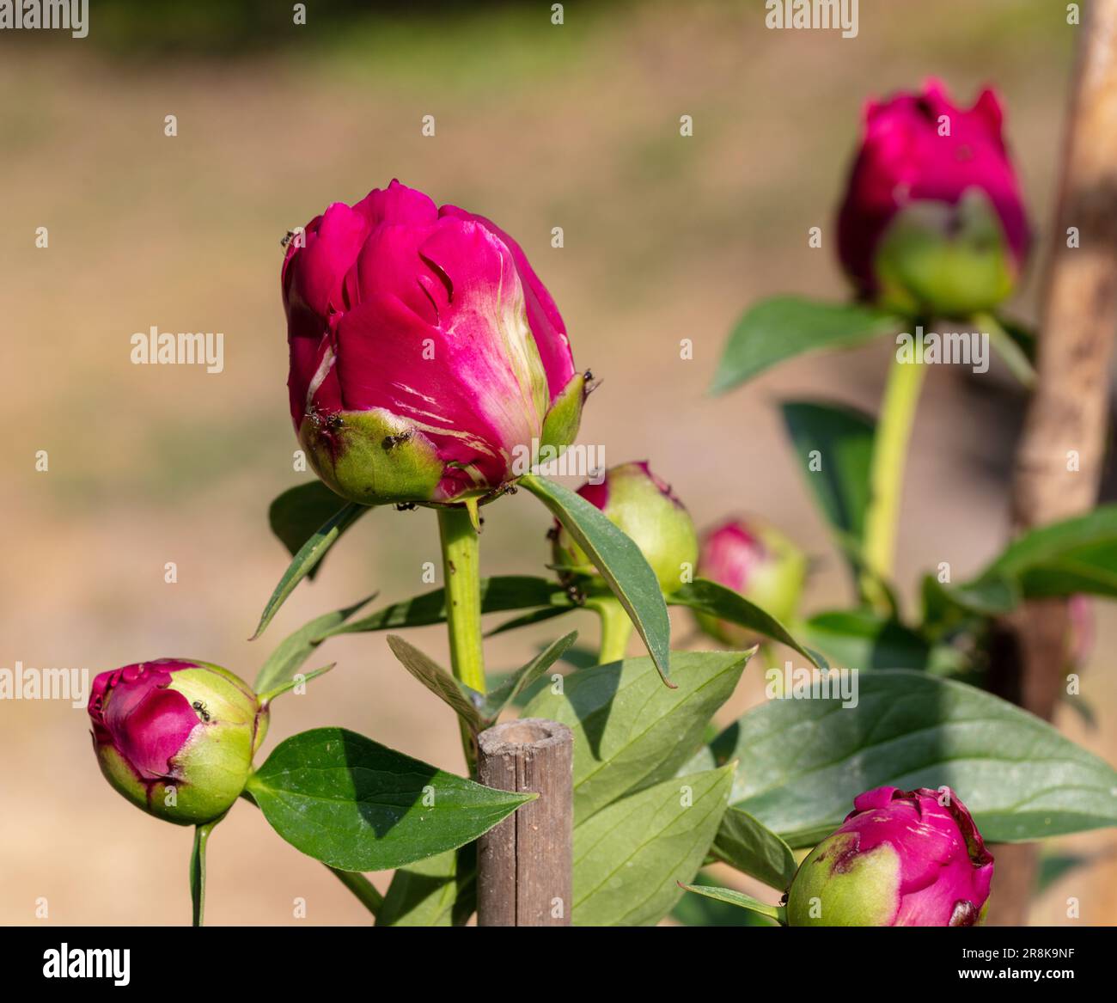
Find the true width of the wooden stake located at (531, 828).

15 millimeters

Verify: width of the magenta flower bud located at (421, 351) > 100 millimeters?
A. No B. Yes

A

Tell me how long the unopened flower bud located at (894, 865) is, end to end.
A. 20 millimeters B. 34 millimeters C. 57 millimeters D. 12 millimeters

B

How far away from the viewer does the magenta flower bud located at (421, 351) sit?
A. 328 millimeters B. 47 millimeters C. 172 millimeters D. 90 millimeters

A

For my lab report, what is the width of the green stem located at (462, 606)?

6 millimeters

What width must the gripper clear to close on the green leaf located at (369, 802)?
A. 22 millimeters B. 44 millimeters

A

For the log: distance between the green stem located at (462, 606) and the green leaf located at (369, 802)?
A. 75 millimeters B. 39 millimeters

B

